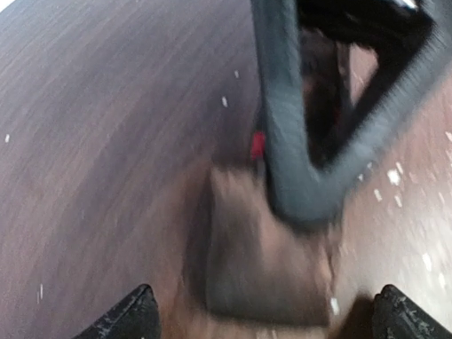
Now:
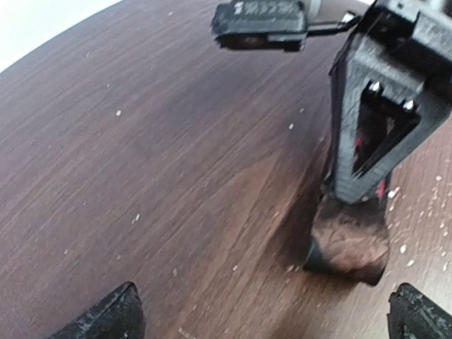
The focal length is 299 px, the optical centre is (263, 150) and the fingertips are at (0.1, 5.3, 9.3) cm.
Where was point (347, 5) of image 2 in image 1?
out of view
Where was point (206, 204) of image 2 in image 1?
[121, 254]
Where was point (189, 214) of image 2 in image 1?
[102, 274]
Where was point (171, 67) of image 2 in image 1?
[65, 58]
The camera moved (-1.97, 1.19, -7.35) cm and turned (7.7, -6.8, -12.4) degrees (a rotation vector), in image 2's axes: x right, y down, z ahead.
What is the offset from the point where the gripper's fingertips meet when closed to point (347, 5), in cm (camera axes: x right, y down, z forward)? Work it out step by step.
In image 1: out of view, so can't triangulate
Depth by eye ≈ 15.0 cm
Right of the camera ≈ 4.7 cm
Down from the camera ≈ -8.1 cm
From the fingertips = (right, down, depth) - fingertips = (4.7, -8.1, 15.0) - (0.1, 5.3, 9.3) = (4.6, -13.4, 5.7) cm
Would closing now pinch that exact spot? no
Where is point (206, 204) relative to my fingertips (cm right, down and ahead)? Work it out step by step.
In image 1: (121, 254)
Lens distortion: too large to triangulate
Depth by eye ≈ 18.3 cm
Right of the camera = (x - centre x) · depth / focal length = (206 - 263) · 18.3 / 299 = -3.5 cm
Down from the camera = (y - centre y) · depth / focal length = (204 - 150) · 18.3 / 299 = 3.3 cm
From the fingertips = (right, down, depth) - fingertips = (-3.5, 3.3, 18.3) - (0.1, 5.3, 9.3) = (-3.6, -2.0, 9.0) cm
Would closing now pinch that exact spot? no
